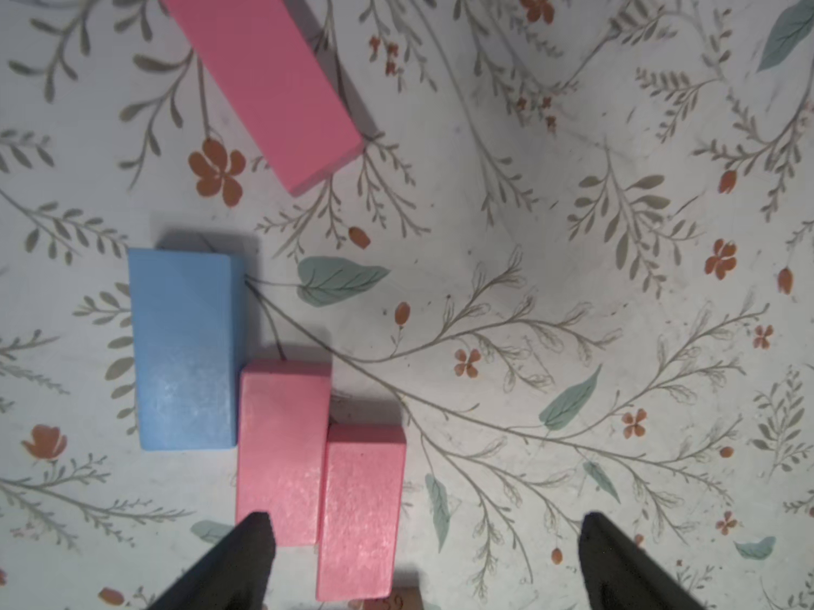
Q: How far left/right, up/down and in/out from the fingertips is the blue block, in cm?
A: left 7.6 / up 3.0 / forward 3.7
